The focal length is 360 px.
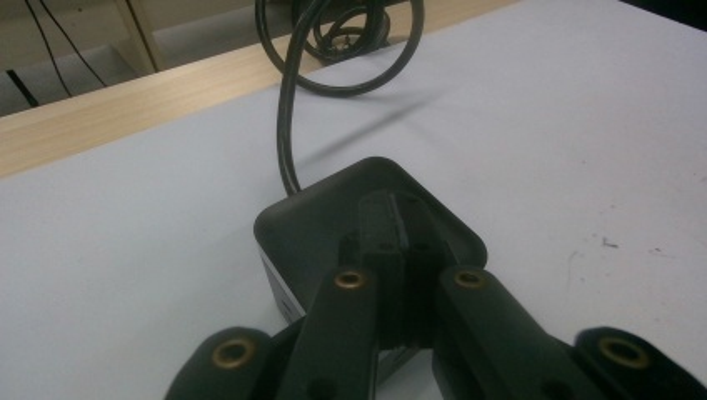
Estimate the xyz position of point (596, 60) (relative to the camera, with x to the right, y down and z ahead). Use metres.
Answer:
(0.211, -0.122, 0.313)

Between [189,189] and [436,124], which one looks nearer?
[189,189]

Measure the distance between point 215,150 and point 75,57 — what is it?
1416 millimetres

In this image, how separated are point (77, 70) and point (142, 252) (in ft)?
4.772

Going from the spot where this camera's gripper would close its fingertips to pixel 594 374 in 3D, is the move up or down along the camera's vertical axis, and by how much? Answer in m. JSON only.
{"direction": "down", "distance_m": 0.019}

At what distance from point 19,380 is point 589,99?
0.365 m

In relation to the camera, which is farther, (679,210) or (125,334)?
(679,210)

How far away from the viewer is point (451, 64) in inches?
11.62

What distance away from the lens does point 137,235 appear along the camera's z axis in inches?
7.06

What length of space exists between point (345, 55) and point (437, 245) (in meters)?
0.257

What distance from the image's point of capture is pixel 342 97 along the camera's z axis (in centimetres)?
25.7

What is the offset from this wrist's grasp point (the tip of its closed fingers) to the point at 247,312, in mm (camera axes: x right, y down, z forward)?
(-56, 41, 43)

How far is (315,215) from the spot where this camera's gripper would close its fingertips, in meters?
0.023

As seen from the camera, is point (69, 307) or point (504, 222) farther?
point (504, 222)

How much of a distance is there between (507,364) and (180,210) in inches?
7.09

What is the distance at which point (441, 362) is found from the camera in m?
0.075

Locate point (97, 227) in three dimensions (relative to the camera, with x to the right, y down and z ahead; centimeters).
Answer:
(-13.0, 1.4, 18.2)

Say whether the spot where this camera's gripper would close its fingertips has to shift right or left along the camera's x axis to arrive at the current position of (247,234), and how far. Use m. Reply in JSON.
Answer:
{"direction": "left", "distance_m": 0.063}

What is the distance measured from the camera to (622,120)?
0.258 m

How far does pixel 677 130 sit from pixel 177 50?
148.2 centimetres

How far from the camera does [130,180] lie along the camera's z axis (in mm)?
202

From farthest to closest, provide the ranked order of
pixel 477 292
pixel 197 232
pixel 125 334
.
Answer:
pixel 197 232
pixel 125 334
pixel 477 292

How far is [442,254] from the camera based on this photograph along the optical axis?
7.8cm

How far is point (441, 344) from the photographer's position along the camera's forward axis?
0.242ft

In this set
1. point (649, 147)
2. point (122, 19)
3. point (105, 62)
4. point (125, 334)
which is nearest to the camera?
point (125, 334)

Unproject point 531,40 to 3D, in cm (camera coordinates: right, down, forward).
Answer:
(16.2, -14.6, 32.9)

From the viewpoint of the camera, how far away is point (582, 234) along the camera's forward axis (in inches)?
7.56
